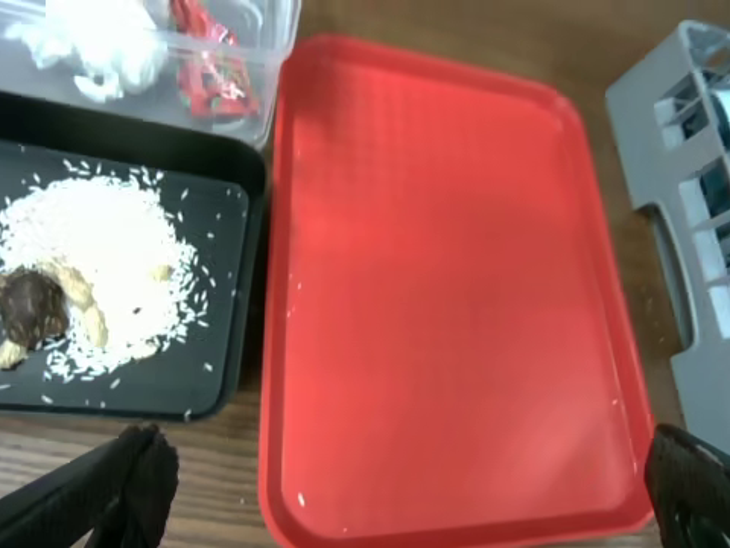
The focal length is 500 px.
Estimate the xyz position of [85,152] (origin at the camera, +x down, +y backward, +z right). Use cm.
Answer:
(-8.2, -35.1, -18.8)

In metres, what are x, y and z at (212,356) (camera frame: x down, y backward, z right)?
(0.053, -0.323, -0.096)

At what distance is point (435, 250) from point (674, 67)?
30.0 cm

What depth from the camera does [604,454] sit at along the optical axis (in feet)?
1.20

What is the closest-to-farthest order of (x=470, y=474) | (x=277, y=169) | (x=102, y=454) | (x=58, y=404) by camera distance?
(x=102, y=454) → (x=58, y=404) → (x=470, y=474) → (x=277, y=169)

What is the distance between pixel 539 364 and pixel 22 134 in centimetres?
39.6

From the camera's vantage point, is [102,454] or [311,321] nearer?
[102,454]

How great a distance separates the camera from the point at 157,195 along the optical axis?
0.35 m

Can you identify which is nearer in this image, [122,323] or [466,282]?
[122,323]

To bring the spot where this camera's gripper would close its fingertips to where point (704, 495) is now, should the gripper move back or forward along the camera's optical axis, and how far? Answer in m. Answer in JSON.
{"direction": "back", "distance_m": 0.023}

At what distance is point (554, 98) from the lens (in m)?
0.48

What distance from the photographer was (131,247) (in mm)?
333

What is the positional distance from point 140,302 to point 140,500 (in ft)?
0.83

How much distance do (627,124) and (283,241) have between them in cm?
38.1

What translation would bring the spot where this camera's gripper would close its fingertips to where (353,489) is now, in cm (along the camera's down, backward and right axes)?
(10.2, -21.8, -1.5)

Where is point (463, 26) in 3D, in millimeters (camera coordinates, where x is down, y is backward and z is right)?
(-259, -507, 103)

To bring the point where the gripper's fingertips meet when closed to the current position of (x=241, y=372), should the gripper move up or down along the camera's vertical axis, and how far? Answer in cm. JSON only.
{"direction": "down", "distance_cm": 2.5}

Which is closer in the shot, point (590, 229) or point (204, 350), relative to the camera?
point (204, 350)

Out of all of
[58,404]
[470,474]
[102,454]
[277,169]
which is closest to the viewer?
[102,454]

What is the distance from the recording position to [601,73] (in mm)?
543

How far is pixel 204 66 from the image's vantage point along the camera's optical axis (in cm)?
32.2

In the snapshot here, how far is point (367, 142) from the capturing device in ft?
1.37

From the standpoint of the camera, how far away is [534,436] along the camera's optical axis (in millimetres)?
356

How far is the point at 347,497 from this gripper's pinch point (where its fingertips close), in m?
0.24

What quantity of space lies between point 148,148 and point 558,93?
1.250 feet

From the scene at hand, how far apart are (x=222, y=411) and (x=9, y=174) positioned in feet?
0.67

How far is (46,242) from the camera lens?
0.32 metres
